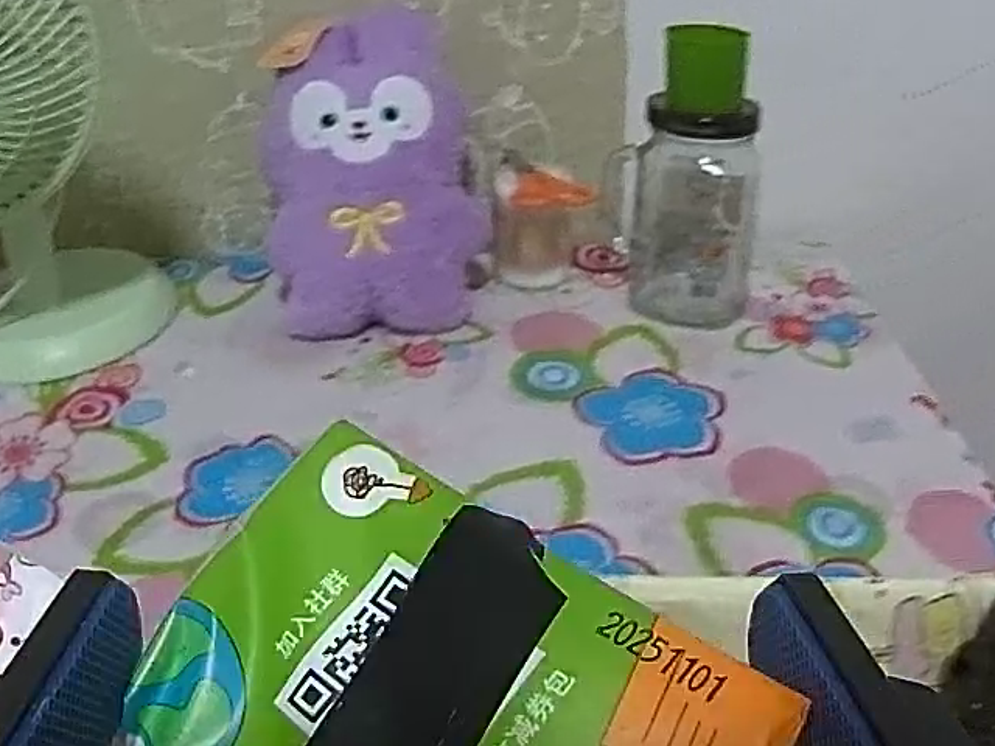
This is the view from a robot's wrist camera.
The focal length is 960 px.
Does a 87 millimetres opening suffice to grasp the purple plush toy across its width? no
